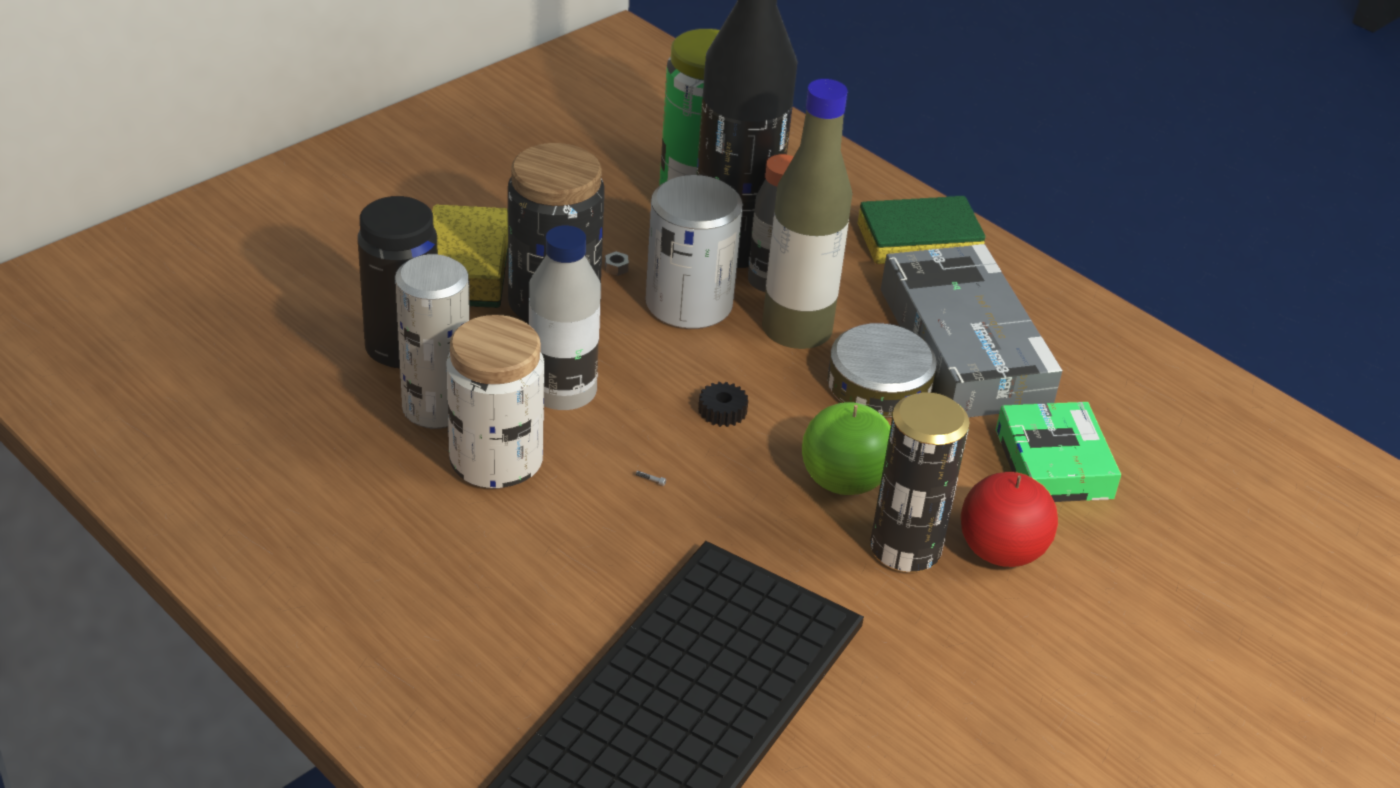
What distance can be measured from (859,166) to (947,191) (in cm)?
161.8

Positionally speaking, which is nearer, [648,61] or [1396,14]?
[648,61]

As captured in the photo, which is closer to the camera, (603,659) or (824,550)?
(603,659)

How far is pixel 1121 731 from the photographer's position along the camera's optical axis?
4.050ft

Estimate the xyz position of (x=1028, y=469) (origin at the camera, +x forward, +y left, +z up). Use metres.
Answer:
(1.388, -0.249, -0.057)

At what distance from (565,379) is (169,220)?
1.391 ft

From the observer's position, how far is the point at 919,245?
63.57 inches

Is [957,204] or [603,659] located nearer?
[603,659]

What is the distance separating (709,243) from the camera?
1.473 meters

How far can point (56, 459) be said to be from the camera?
1366 mm

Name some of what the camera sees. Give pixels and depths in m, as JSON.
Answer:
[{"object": "jar", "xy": [495, 401], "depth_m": 1.309}]

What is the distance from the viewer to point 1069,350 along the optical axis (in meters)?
1.546

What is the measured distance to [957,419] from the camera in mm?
1262

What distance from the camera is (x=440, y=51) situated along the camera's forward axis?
179.0 centimetres

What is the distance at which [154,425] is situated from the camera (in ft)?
4.596

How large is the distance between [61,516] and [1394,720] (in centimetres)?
119.6

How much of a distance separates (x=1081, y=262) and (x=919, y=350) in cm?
178.4

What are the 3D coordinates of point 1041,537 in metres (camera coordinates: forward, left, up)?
(1.310, -0.244, -0.103)
